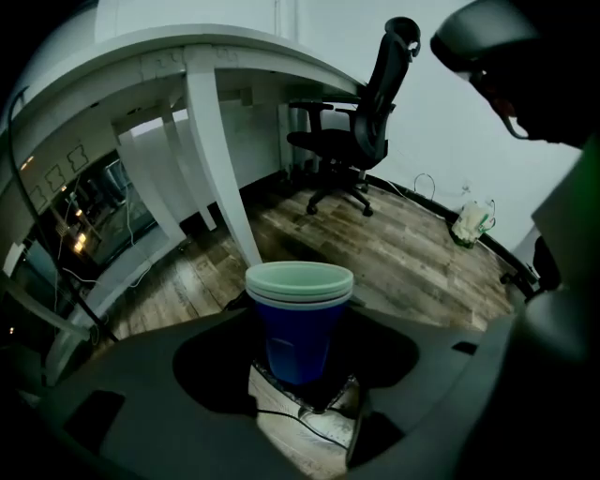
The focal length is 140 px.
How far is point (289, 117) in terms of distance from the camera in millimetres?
877

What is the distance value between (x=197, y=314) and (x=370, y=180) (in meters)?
1.626

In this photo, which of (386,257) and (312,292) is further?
(386,257)

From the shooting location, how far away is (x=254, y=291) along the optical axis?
2.82 inches

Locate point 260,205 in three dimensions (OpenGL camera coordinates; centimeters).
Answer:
(-29.3, 25.3, -100.6)

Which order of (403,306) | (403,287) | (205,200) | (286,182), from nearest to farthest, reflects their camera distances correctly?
1. (403,306)
2. (403,287)
3. (205,200)
4. (286,182)

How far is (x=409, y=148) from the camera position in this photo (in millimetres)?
862

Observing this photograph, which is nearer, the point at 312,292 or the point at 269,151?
the point at 312,292

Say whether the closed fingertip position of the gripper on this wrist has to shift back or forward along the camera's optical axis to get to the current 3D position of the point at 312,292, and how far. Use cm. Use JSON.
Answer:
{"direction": "back", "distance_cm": 4.7}

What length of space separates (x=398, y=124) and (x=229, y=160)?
1301 mm

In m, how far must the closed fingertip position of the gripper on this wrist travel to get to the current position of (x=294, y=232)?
0.717

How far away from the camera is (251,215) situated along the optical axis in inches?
36.68

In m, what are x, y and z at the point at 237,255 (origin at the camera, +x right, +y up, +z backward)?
(-0.323, -0.079, -0.698)

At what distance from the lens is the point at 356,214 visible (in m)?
0.947

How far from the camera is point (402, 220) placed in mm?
915

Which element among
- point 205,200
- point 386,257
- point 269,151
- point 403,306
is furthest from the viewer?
point 269,151

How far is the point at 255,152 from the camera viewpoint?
93.3cm

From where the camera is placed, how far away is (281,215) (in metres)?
0.931

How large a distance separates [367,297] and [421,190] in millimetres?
1129

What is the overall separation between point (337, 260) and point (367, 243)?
22.8cm

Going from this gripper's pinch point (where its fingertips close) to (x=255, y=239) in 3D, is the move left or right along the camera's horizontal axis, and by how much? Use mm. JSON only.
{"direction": "left", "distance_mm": 260}

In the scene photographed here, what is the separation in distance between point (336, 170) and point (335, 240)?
1.394ft

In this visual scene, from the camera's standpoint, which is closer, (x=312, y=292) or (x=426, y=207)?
(x=312, y=292)

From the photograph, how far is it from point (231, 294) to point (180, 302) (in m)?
0.261

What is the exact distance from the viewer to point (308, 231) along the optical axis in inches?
32.70

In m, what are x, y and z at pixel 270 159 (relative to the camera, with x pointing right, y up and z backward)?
(-0.247, 0.671, -1.078)

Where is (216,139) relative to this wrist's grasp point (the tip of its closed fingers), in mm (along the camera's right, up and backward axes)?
(-170, 249, -107)
